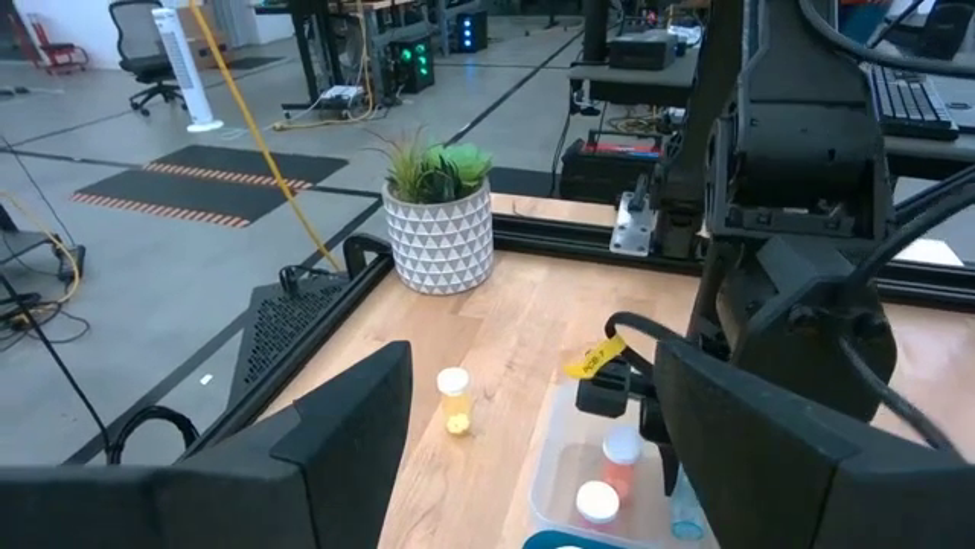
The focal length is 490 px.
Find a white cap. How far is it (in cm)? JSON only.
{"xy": [597, 497], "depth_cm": 31.6}
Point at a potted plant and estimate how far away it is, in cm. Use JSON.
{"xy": [434, 189], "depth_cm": 55.3}
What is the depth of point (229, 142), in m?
3.80
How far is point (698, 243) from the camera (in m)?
0.63
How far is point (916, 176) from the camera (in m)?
0.80
